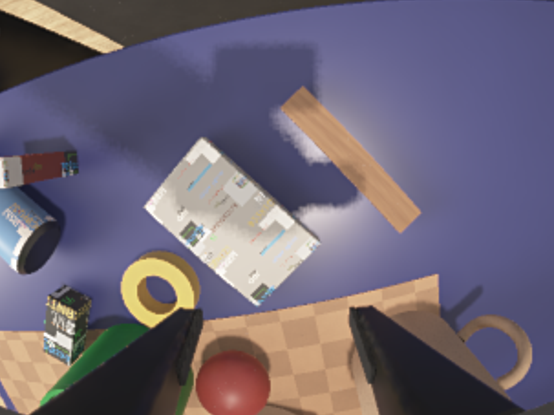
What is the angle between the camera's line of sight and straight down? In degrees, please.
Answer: 11 degrees
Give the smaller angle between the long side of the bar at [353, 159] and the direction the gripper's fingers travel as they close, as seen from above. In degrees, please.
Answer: 46 degrees
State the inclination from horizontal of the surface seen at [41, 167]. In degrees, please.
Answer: 90 degrees
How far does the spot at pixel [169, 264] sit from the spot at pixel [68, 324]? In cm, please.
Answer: 10.8 centimeters
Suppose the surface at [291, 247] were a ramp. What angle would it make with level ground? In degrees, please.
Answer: 0 degrees
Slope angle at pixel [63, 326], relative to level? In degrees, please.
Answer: 1 degree
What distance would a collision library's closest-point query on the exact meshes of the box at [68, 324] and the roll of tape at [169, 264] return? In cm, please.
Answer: 4.2 centimeters
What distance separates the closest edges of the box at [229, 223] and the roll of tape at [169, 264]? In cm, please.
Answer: 1.5 centimeters
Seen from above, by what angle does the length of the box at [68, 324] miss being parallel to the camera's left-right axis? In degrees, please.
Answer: 70 degrees
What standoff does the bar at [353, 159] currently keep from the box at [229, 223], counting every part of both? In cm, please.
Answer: 4.4 centimeters
